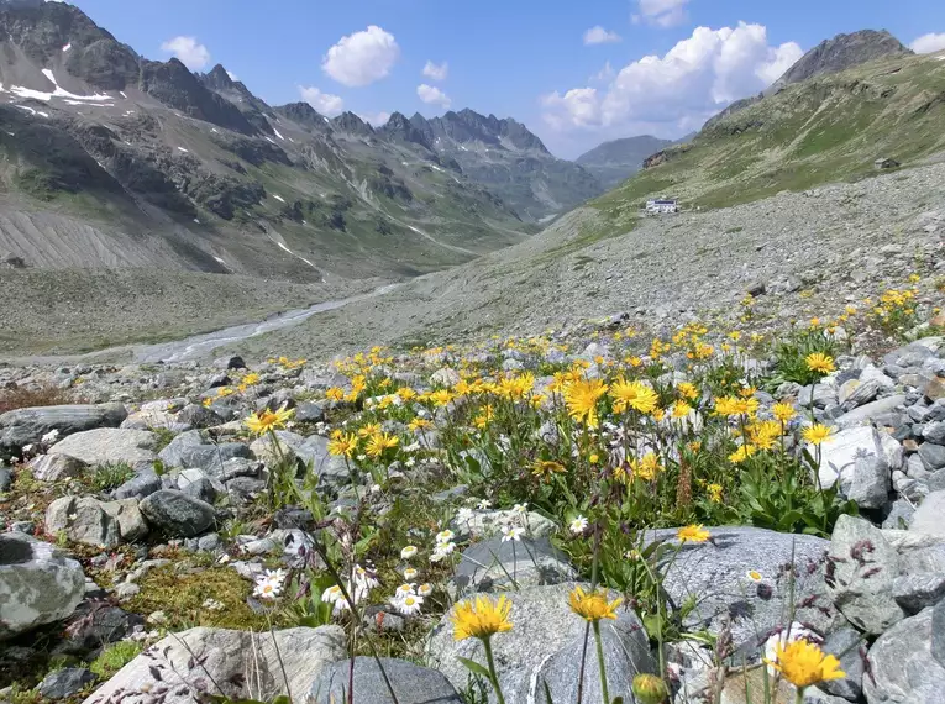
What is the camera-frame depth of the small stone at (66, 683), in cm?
282.0
